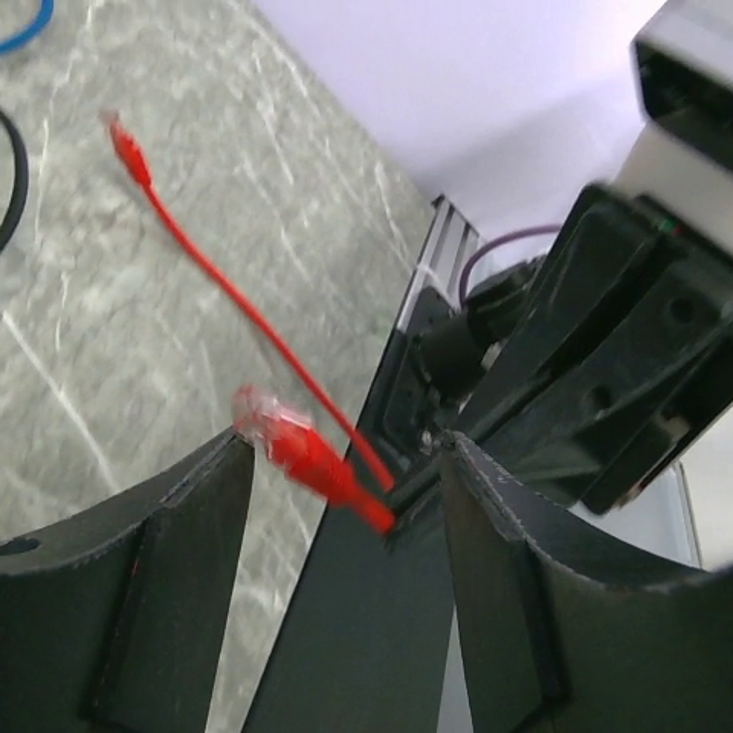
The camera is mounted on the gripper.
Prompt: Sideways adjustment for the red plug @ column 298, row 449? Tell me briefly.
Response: Roughly 1 centimeter to the left.

